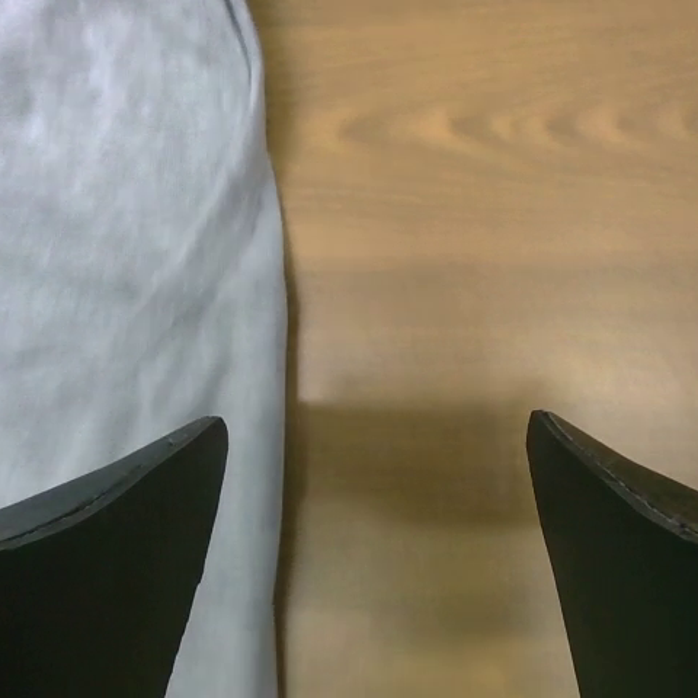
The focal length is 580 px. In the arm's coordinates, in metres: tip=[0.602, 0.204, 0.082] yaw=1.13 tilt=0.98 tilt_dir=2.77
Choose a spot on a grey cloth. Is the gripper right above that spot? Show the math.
Grey cloth: pixel (106, 291)
Spot straight below the gripper: (391, 424)
Error right in the picture ~ -0.096 m
Error up in the picture ~ 0.045 m
Picture right, in the arm's axes = (cos(yaw), sin(yaw)) = (cos(1.13), sin(1.13)) = (0.427, 0.904)
Picture up, in the arm's axes = (-sin(yaw), cos(yaw)) = (-0.904, 0.427)
Move = error right * picture right + error up * picture up = -0.096 * (0.427, 0.904) + 0.045 * (-0.904, 0.427) = (-0.082, -0.068) m
Goal = tip + move = (0.602, 0.204) + (-0.082, -0.068) = (0.520, 0.136) m
Length of the move = sqrt((-0.082)**2 + (-0.068)**2) = 0.107 m
Lined up (within 0.02 m)? 0.107 >= 0.02, so no
